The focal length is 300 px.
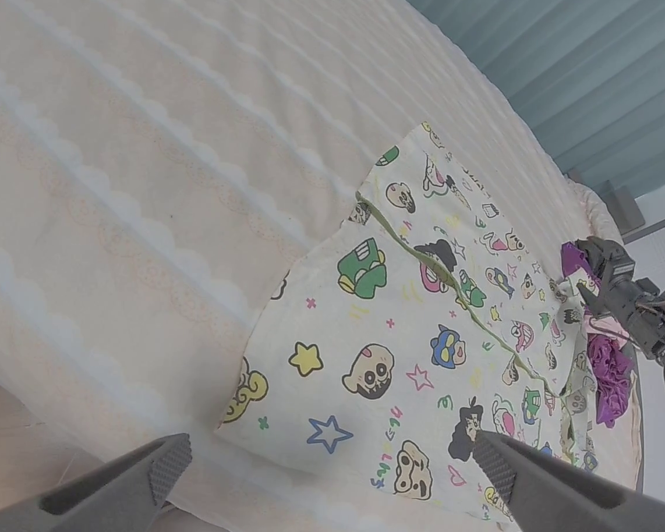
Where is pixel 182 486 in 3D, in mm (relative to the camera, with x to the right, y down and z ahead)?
(-86, 124, 135)

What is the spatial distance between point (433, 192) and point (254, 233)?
0.753ft

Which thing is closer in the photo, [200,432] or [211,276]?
[200,432]

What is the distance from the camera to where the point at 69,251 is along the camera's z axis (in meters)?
0.14

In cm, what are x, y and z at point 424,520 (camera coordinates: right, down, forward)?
(7.4, 20.0, 18.6)

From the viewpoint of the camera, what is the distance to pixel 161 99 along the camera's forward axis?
0.21 meters

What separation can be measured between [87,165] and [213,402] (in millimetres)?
170

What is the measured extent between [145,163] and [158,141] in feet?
0.07

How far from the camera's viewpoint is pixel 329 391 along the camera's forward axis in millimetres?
186

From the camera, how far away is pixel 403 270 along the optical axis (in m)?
0.25

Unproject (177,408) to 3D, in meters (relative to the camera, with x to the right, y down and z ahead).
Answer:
(-0.084, 0.075, 0.141)

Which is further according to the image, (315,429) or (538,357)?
(538,357)

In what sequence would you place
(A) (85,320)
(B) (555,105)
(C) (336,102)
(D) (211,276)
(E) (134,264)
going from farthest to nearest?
1. (B) (555,105)
2. (C) (336,102)
3. (D) (211,276)
4. (E) (134,264)
5. (A) (85,320)

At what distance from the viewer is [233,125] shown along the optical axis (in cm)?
23.9

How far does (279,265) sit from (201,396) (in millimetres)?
100

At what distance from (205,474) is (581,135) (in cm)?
191.0

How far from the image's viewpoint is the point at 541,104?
1.22 metres

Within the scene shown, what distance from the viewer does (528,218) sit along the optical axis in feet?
1.85

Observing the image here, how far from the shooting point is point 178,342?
15.3 cm

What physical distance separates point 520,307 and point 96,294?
45.0cm

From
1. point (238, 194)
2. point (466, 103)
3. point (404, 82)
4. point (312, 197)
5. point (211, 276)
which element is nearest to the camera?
point (211, 276)

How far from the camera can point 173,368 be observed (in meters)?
0.15

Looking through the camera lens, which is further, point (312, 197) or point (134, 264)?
point (312, 197)
